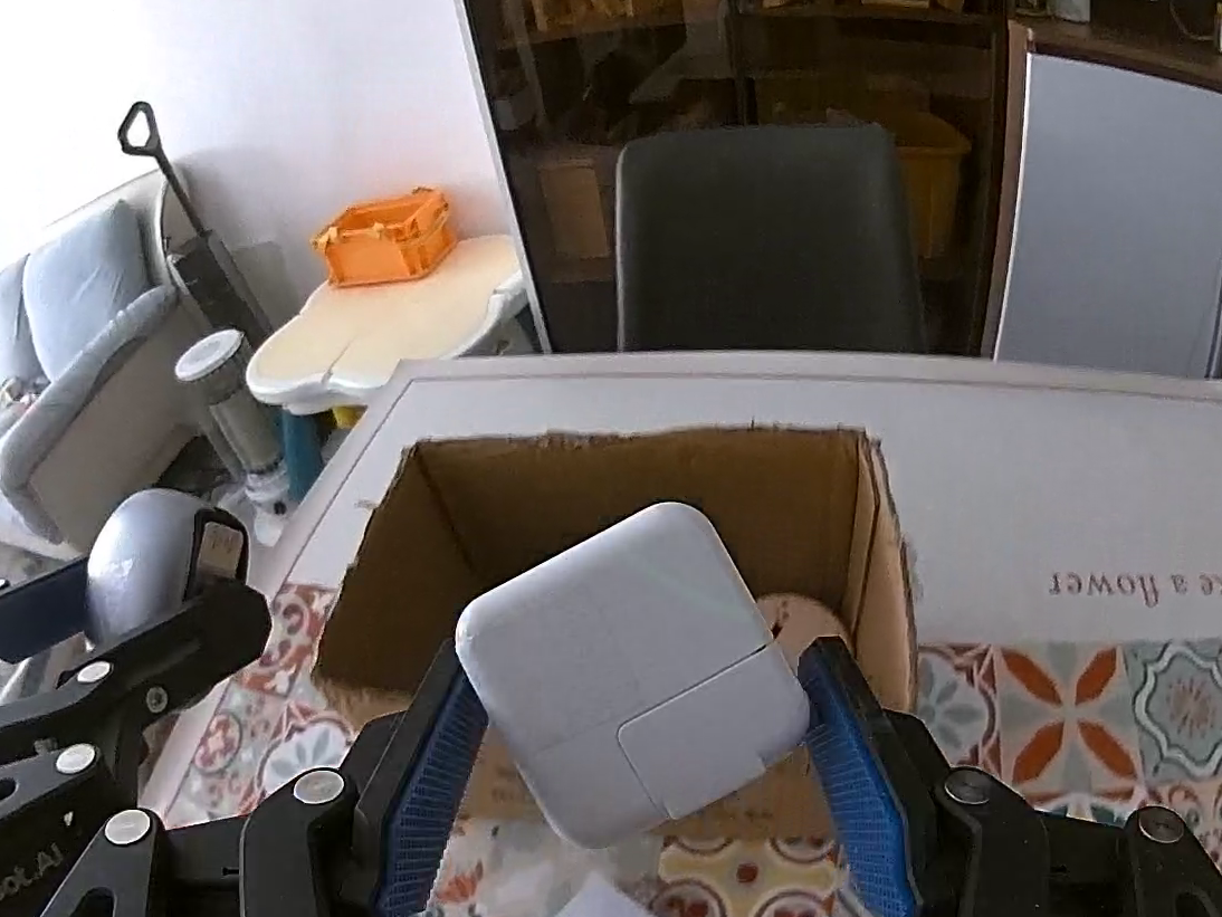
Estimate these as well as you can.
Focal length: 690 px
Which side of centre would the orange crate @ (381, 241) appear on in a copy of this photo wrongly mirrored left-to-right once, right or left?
right
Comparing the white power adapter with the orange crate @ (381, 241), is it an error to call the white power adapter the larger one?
yes
